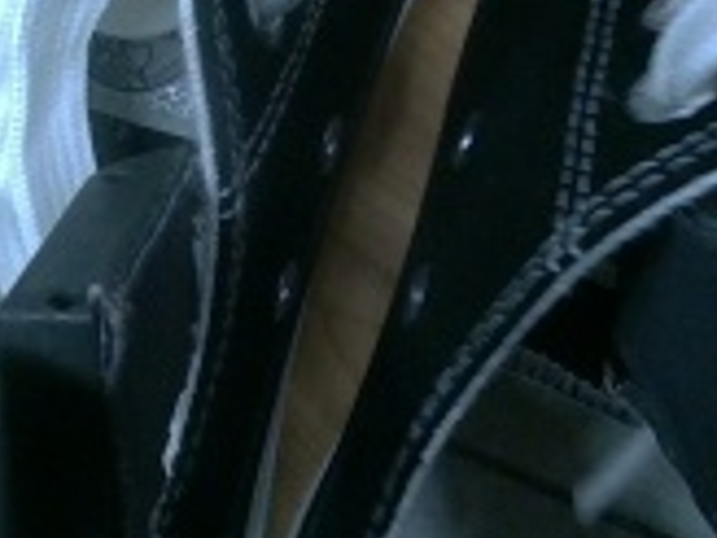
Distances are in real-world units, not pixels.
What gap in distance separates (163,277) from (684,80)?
61 millimetres

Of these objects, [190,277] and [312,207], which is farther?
[312,207]

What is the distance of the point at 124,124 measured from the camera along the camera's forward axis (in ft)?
0.446

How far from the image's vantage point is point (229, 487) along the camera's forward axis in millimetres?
120

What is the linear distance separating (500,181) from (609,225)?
0.098 feet

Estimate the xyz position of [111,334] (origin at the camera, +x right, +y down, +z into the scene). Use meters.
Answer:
(-0.018, 0.005, 0.070)

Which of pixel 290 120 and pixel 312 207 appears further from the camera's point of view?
pixel 312 207

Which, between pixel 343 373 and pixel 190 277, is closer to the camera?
pixel 190 277

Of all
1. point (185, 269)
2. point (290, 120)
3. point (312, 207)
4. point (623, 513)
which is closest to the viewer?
point (185, 269)

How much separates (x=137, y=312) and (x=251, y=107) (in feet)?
0.074

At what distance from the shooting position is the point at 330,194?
0.456ft

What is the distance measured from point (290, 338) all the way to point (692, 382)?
2.42 inches

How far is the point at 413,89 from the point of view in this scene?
0.177m

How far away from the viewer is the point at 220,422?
0.115 meters

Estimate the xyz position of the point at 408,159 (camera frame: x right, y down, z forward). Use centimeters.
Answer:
(0.9, -2.0, 17.4)

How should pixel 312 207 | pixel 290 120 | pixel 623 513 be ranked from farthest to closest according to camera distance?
pixel 623 513 > pixel 312 207 > pixel 290 120

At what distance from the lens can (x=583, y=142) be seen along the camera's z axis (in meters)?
0.107

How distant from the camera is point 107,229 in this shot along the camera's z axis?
0.261ft

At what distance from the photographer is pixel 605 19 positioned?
0.384 ft

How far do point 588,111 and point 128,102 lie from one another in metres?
0.065

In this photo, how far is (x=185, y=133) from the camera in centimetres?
13.7

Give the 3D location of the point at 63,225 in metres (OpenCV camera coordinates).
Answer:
(-0.026, -0.004, 0.081)

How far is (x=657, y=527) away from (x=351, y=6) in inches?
3.60
